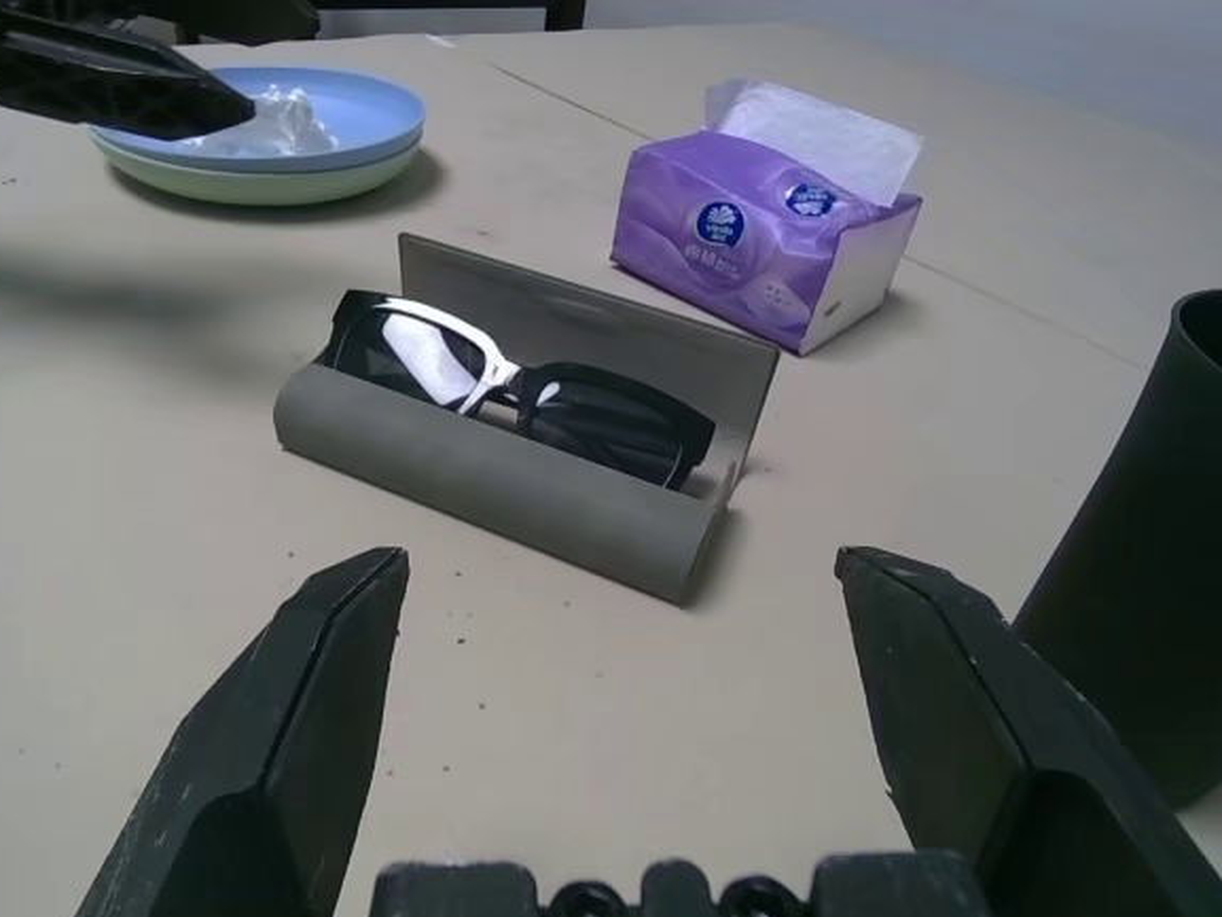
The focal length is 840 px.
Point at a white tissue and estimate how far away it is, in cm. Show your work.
Position in the image: (863, 153)
Edges: (797, 160), (822, 99)
Apparent size = √((822 - 797)² + (160 - 99)²) = 66 px
True size ≈ 3.0 cm
Depth = focal length · true size / apparent size = 840 · 3.0 / 66 = 38.2 cm
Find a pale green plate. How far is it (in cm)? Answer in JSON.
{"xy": [202, 185], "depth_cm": 42.1}
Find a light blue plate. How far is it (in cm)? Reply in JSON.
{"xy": [371, 115], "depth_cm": 53.5}
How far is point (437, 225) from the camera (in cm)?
45.7
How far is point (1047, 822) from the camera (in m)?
0.077
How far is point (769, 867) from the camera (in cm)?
19.1
